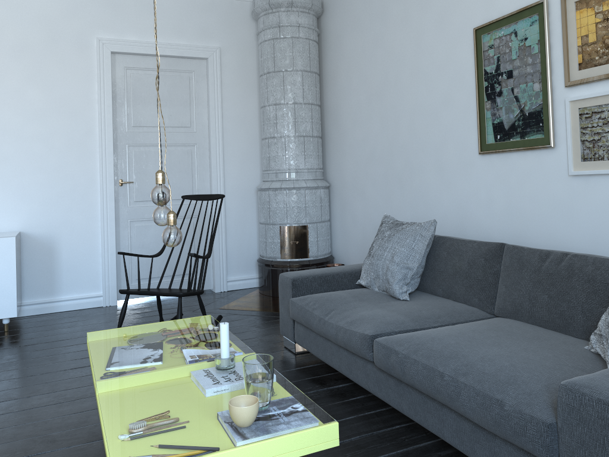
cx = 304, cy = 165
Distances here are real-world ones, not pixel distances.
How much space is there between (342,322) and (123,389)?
22.5ft

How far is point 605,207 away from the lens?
260 centimetres

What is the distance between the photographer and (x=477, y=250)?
2888 mm

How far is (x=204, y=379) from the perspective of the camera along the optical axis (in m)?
9.21

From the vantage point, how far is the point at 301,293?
3291 mm

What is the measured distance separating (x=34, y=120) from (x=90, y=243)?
1.20 meters

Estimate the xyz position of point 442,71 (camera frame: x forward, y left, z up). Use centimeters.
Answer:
(368, -97, 67)

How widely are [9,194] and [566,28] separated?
4401mm

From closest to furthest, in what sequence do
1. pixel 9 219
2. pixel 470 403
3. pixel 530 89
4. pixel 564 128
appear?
1. pixel 470 403
2. pixel 564 128
3. pixel 530 89
4. pixel 9 219

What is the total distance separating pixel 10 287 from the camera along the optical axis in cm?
400

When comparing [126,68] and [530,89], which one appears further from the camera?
[126,68]

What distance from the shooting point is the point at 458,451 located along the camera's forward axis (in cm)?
206

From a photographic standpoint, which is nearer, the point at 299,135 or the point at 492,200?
the point at 492,200

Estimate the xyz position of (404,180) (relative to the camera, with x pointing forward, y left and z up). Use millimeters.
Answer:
(4112, -787, -114)

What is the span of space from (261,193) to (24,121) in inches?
86.5

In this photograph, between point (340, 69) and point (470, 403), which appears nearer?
point (470, 403)

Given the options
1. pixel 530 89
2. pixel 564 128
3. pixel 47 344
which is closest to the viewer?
pixel 564 128

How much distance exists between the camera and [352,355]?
2595mm

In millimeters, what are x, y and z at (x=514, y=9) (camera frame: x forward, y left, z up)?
(3091, -1241, 925)

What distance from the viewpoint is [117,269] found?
490cm

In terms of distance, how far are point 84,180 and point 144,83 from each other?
1.08 m

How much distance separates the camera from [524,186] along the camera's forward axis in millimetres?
3054

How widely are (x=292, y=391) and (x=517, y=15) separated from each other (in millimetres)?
9161
